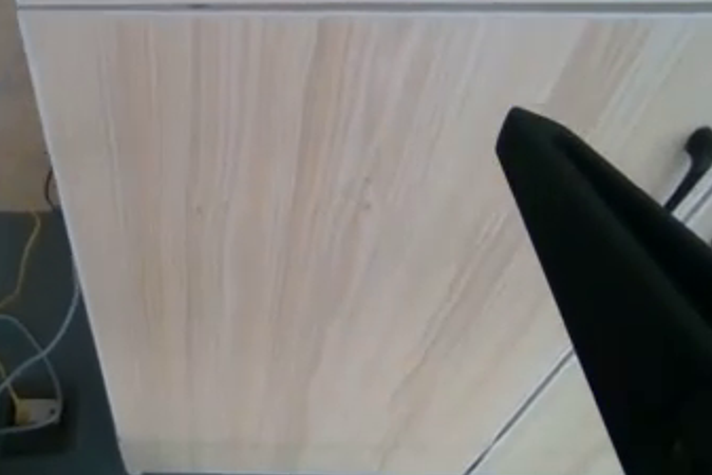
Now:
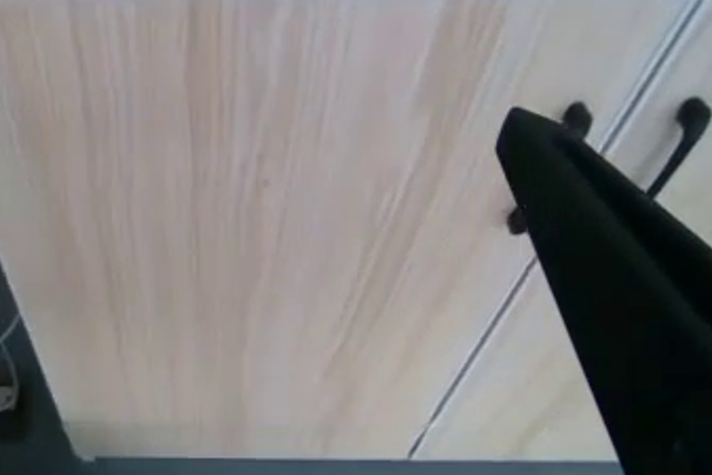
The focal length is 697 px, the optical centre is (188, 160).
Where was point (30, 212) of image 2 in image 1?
[115, 233]
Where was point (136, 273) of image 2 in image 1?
[213, 294]
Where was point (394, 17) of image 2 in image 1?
[528, 41]
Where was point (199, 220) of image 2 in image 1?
[288, 242]
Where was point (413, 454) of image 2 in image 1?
[470, 473]
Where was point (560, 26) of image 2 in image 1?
[699, 50]
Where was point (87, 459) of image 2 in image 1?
[134, 474]
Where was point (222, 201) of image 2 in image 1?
[315, 224]
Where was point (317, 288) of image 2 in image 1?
[397, 309]
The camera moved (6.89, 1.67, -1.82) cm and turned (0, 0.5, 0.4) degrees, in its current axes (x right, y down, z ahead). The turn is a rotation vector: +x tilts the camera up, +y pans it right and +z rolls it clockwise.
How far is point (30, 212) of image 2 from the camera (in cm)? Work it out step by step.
In image 1: (115, 233)
Lens distortion: small
Without the rotation = (115, 233) rotated by (0, -0.5, -0.4) degrees = (109, 234)
Disparity in x = 109 - 30 = 79 px
Pixels from centre = 109 - 188 = -79 px
Depth = (focal length × move right - pixels from centre × move ahead) / disparity = (697 × 6.89 - (-79) × (-1.82)) / 79 = (4802.33 - 143.78) / 79 = 4658.55 / 79 = 59.0 cm
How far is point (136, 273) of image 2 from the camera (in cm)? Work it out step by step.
In image 1: (213, 294)
Lens distortion: small
Without the rotation = (213, 294) rotated by (0, -0.5, -0.4) degrees = (208, 294)
Disparity in x = 208 - 136 = 72 px
Pixels from centre = 208 - 188 = 20 px
Depth = (focal length × move right - pixels from centre × move ahead) / disparity = (697 × 6.89 - 20 × (-1.82)) / 72 = (4802.33 - (-36.4)) / 72 = 4838.73 / 72 = 67.2 cm
